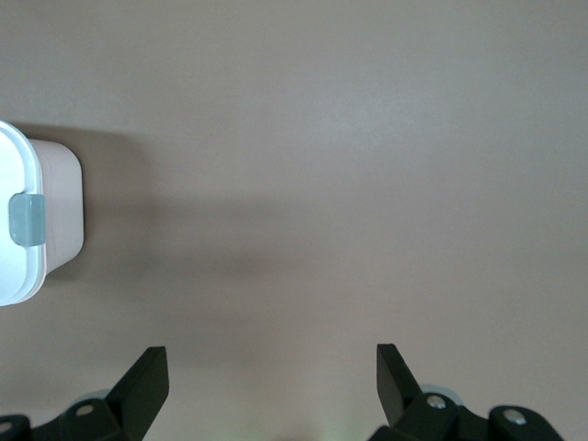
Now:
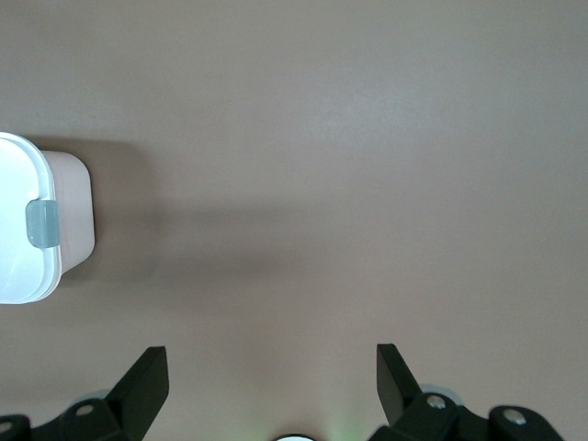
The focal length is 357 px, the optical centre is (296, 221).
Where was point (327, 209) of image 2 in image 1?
[334, 215]
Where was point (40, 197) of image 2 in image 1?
[26, 191]
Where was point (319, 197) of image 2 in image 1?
[326, 202]
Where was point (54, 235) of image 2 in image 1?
[40, 232]
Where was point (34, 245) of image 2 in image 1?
[17, 243]
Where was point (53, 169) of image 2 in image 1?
[42, 160]
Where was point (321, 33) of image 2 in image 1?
[337, 29]
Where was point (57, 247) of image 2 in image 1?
[42, 245]
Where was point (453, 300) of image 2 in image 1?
[459, 315]
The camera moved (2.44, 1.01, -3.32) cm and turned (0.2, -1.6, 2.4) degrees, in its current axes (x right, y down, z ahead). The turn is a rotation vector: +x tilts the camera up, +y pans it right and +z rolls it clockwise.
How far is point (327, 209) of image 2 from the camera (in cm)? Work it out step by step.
In image 1: (334, 215)
Lens distortion: small
With the camera's turn undone = (334, 215) rotated by (-0.2, 1.6, -2.4) degrees = (344, 214)
Disparity in x = 344 - 327 = 17 px
Pixels from centre = 344 - 296 = 48 px
Depth = (focal length · move right - pixels from centre · move ahead) / disparity = (357 · 2.44 - 48 · (-3.32)) / 17 = (871.08 - (-159.36)) / 17 = 1030.44 / 17 = 60.6 cm
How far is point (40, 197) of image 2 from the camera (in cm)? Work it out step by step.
In image 1: (26, 191)
Lens distortion: small
With the camera's turn undone = (26, 191) rotated by (-0.2, 1.6, -2.4) degrees = (40, 204)
Disparity in y = 204 - 197 = 7 px, too small to triangulate
Depth ≈ 47.5 cm
